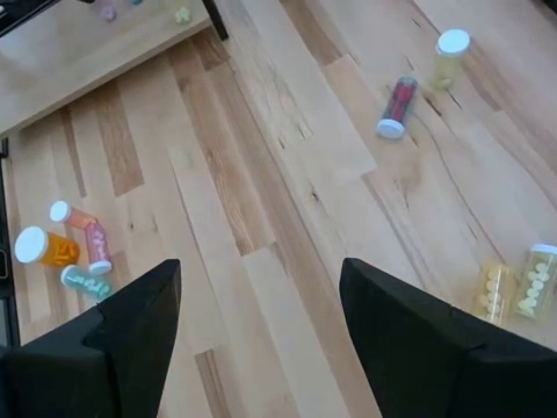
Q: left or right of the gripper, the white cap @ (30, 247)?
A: left
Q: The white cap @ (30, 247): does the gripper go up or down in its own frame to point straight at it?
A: down
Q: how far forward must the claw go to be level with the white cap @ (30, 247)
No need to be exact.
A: roughly 304mm
